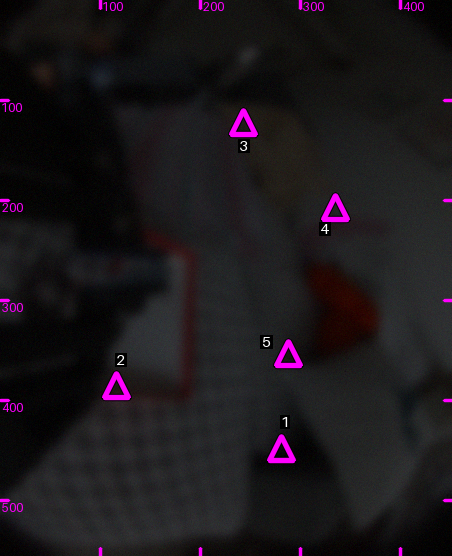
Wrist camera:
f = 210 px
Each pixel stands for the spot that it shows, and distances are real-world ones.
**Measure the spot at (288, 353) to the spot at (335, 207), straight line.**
66.4 centimeters

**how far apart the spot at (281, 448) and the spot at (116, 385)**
35.7 centimeters

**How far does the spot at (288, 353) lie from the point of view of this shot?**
44.9 centimeters

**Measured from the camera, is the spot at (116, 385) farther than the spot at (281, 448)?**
no

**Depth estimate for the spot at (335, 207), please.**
77.8 centimeters

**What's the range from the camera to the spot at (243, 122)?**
110.8 centimeters

